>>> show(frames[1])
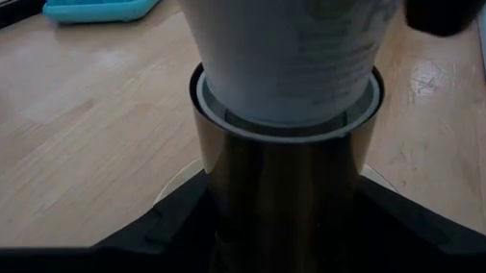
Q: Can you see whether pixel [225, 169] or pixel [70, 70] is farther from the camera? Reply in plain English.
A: Of pixel [225, 169] and pixel [70, 70], the more remote from the camera is pixel [70, 70].
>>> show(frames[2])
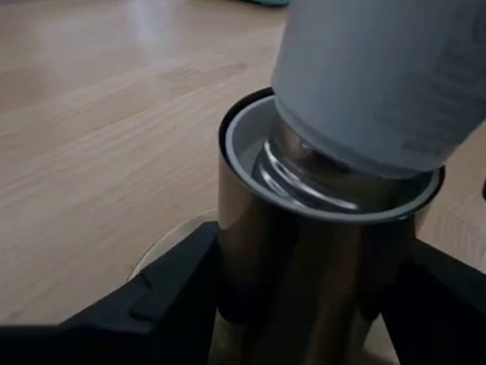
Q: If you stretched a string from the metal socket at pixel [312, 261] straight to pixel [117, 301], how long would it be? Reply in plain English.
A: The segment joining the metal socket at pixel [312, 261] and pixel [117, 301] has a length of 3.3 centimetres.
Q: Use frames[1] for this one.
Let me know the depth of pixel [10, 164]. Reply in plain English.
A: Pixel [10, 164] is at a depth of 16.3 centimetres.
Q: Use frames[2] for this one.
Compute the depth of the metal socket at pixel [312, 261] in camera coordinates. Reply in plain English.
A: In camera coordinates, the metal socket at pixel [312, 261] has a depth of 6.9 centimetres.
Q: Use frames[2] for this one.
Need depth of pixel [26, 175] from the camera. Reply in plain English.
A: Pixel [26, 175] sits 16.1 centimetres from the camera.
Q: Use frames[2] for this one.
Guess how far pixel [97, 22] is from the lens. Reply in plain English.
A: Looking through the camera, pixel [97, 22] is about 29.8 centimetres away.
